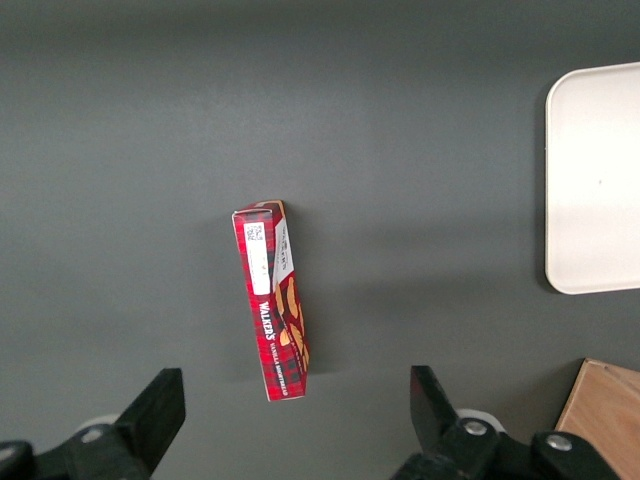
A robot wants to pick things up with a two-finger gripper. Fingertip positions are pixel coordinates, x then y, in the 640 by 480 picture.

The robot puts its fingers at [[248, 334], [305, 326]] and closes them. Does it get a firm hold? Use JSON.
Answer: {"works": true}

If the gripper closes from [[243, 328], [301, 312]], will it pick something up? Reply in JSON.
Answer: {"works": true}

